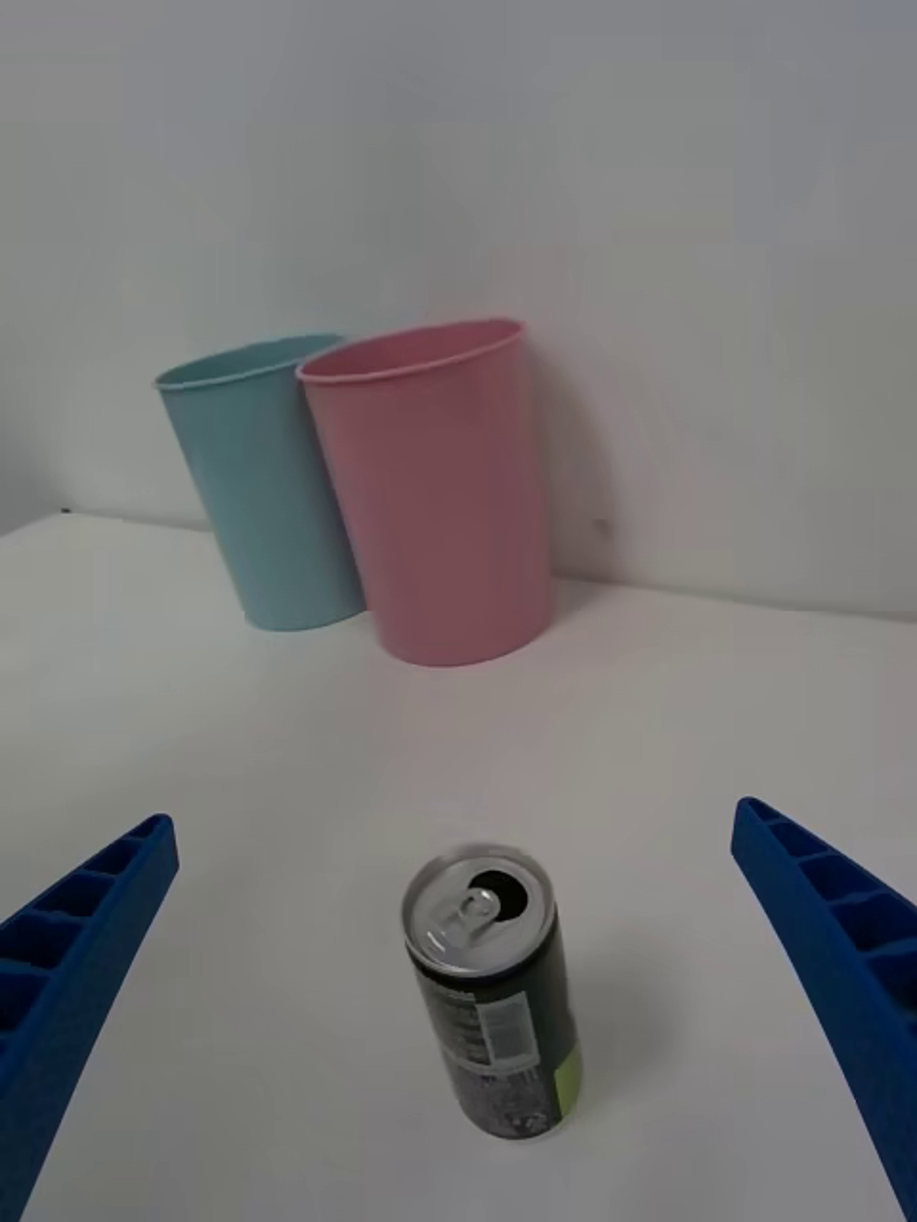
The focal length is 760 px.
Prompt: Could you tell me how long the aluminum can is in the real world?
Options: 5cm | 11cm
Response: 11cm

Prompt: How far away does the aluminum can sit from the point where this was shot?
Options: 23cm | 34cm
Response: 23cm

Prompt: the aluminum can how wide
Options: 5cm | 7cm
Response: 5cm

